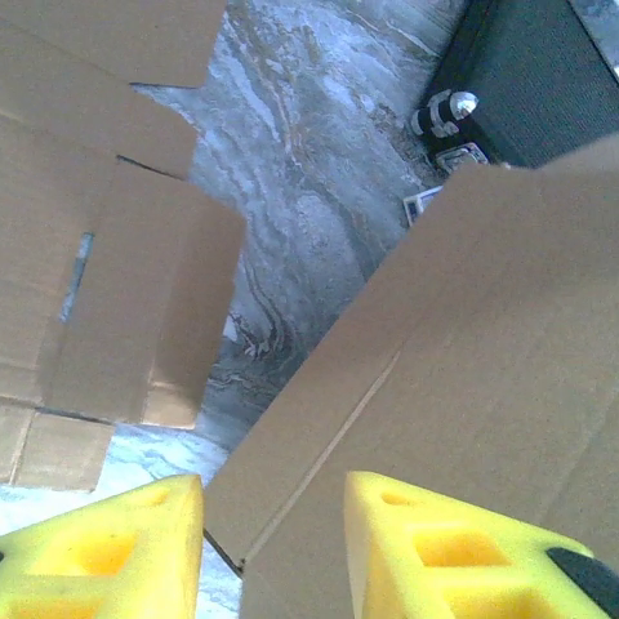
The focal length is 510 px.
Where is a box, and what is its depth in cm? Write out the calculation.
Location: (4, 160)
Endpoints: (45, 41), (45, 485)
Size in pixels = 485 - 41 = 444 px
Actual size ~ 26.5 cm
Depth = focal length * actual size / size in pixels = 510 * 26.5 / 444 = 30.4 cm
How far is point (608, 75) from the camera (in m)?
0.514
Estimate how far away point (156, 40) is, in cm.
33.7
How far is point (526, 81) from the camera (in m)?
0.442
